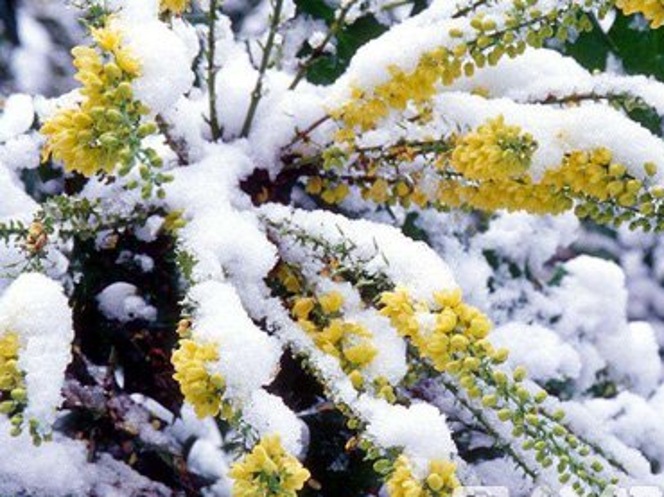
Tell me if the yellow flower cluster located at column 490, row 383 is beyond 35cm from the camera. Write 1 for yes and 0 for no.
1
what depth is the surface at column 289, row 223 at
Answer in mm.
about 910mm
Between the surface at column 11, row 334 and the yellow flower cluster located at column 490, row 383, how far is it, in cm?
about 24.0cm
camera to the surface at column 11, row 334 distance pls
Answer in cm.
about 78.1cm
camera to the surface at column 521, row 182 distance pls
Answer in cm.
about 87.7cm
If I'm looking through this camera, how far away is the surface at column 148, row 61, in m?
about 0.809m
